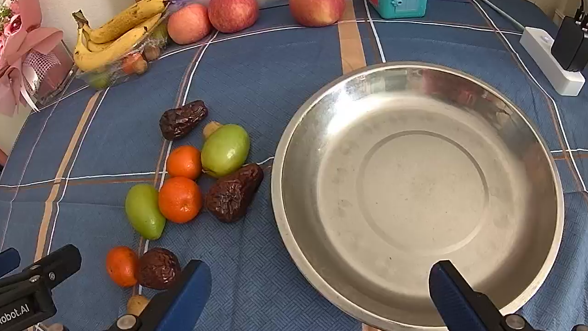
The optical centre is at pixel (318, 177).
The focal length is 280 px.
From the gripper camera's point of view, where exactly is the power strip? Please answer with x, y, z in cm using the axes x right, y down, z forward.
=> (30.1, -19.6, 26.1)
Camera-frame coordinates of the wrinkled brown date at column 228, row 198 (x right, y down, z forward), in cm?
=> (-6.9, 1.0, 20.9)
